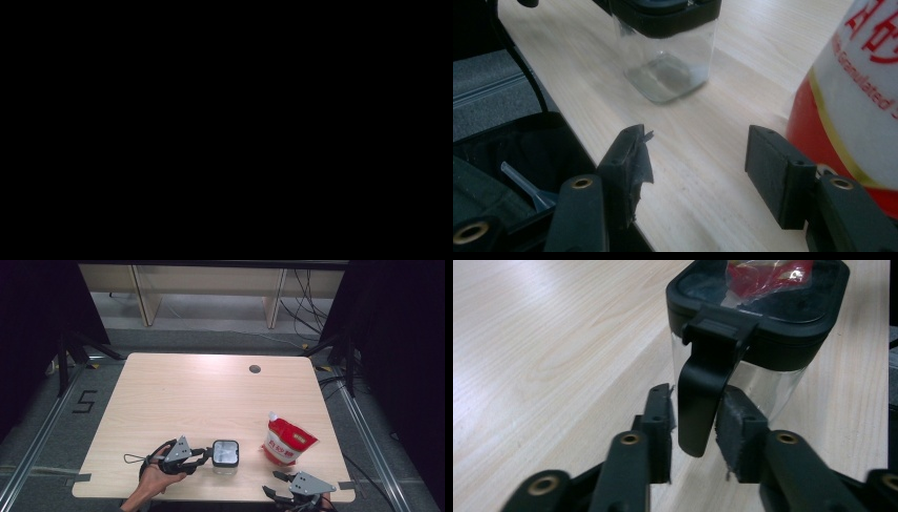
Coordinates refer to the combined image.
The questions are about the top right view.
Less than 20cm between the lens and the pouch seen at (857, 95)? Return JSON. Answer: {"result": true}
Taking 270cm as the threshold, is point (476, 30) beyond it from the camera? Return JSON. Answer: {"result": false}
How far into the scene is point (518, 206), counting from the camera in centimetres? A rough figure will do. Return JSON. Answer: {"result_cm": 25}
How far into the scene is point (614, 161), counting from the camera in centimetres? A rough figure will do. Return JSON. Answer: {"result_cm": 7}
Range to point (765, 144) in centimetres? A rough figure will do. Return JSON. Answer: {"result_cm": 9}
